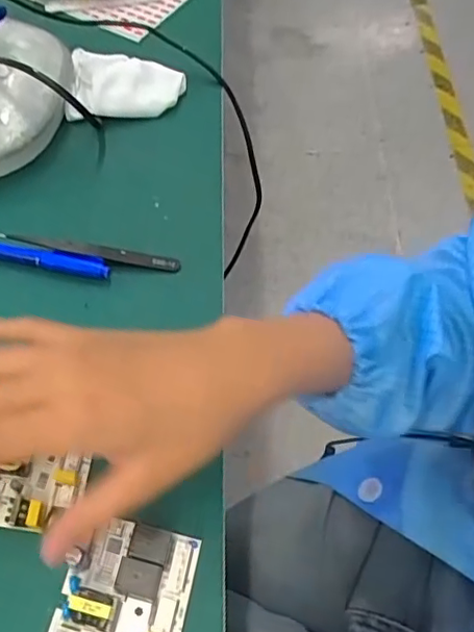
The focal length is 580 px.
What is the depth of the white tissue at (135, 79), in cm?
46.8
